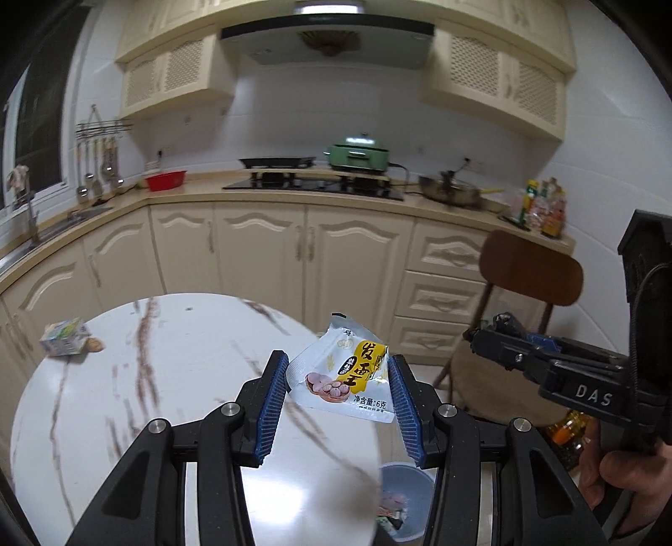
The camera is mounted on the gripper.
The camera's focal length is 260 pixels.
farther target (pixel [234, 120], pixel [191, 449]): Pixel [234, 120].
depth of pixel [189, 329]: 15.9 inches.
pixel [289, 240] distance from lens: 43.5 inches.
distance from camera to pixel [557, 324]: 45.8 inches.
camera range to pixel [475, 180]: 56.4 inches.
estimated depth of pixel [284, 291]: 48.9 inches.
